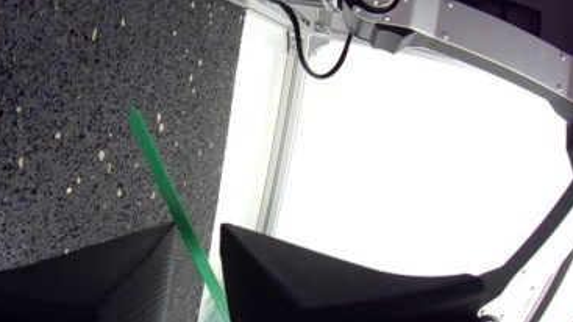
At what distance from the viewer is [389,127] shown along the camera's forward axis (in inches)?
28.38

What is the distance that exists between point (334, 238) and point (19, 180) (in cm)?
74.9

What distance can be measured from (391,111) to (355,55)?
135 millimetres

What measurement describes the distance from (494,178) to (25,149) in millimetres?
831

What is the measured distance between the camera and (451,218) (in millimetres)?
747

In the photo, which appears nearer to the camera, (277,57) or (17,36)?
(17,36)

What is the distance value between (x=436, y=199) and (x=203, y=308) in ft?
1.756

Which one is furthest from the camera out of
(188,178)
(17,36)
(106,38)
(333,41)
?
(333,41)

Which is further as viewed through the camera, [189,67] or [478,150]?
[478,150]

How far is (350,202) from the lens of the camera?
30.64 inches

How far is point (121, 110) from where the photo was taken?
6.77 inches

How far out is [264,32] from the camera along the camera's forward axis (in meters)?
0.469

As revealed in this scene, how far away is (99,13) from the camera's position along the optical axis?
13.4 cm

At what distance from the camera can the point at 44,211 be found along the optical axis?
0.424 feet

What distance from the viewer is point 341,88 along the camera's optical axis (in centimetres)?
71.7

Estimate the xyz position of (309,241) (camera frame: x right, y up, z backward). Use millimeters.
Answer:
(59, -187, -819)

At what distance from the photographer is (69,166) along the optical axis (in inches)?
5.53

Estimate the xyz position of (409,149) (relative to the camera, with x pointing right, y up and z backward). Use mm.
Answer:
(265, 21, -727)

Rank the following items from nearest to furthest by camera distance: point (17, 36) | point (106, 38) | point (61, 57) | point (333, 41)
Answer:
point (17, 36)
point (61, 57)
point (106, 38)
point (333, 41)

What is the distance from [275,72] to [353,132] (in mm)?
229

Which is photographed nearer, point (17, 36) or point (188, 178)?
point (17, 36)

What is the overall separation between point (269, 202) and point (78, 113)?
0.641 metres

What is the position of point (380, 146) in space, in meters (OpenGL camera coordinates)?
(0.200, 0.029, -0.736)
